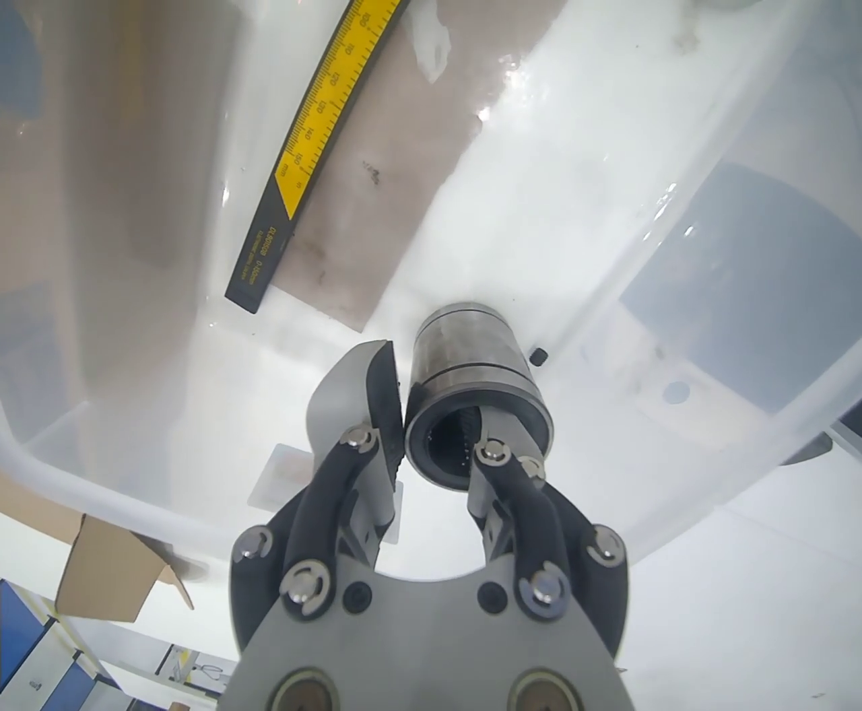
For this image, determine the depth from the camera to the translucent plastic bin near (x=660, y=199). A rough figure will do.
5 inches
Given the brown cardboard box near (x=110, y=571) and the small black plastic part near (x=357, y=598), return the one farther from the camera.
The brown cardboard box
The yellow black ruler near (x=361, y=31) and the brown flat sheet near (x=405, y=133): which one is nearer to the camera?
The yellow black ruler
